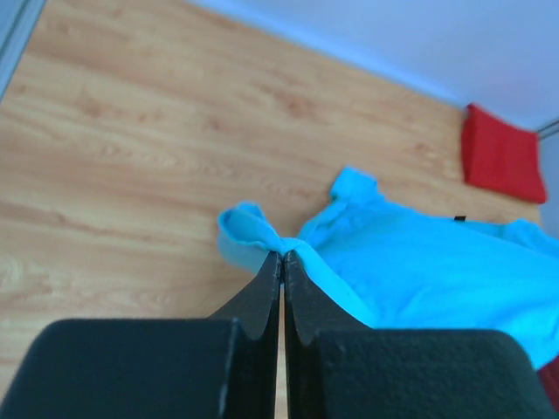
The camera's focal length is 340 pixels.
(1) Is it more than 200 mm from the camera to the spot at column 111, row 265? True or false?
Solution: True.
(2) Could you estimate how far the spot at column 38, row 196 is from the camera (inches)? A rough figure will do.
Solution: 18 in.
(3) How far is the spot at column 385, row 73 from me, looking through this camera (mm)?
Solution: 765 mm.
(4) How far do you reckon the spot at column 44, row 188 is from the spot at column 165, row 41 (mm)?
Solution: 317 mm.
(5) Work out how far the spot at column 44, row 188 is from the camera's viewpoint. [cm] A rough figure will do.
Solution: 45 cm.
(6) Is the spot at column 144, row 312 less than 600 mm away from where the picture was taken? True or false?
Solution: True.
